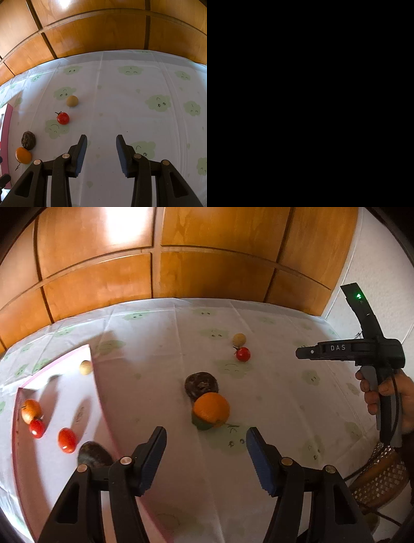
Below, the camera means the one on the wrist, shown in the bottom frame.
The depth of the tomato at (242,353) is 10.3 in.
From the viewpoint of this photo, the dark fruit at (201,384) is 7.8 in away.
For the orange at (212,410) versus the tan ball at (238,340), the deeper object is the tan ball.
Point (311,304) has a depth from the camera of 20.3 in.
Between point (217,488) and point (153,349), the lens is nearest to point (217,488).
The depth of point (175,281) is 14.8 in.
